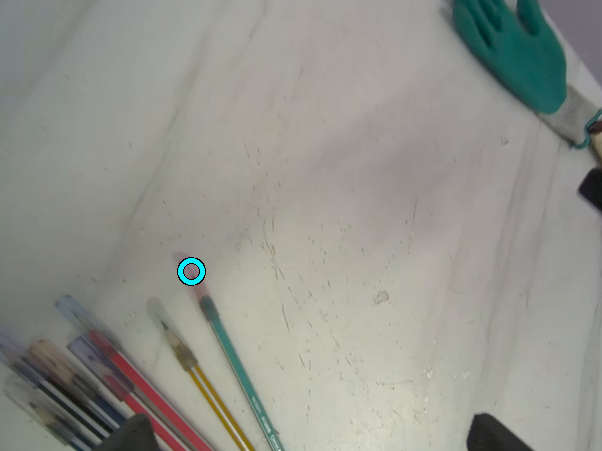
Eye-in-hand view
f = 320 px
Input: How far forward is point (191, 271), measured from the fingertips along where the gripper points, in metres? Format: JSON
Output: {"estimate_m": 0.136}
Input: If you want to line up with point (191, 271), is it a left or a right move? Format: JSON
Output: {"estimate": "left"}
